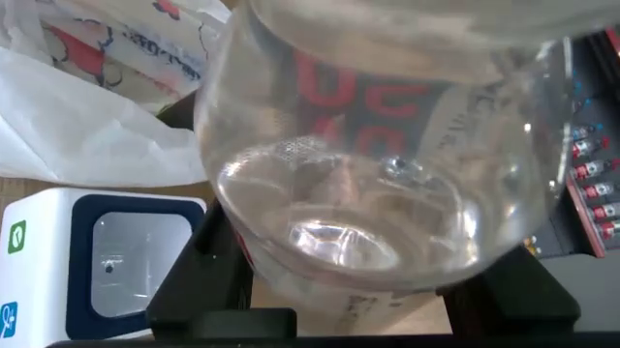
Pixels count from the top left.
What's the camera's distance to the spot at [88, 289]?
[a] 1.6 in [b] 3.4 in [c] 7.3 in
c
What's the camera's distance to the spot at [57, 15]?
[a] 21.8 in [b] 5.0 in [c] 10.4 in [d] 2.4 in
c
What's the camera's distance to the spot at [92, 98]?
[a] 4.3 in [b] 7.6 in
b
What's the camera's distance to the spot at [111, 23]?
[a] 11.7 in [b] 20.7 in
a
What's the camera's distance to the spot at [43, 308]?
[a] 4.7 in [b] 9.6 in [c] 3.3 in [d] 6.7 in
d
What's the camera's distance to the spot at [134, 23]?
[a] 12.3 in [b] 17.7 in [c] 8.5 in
a
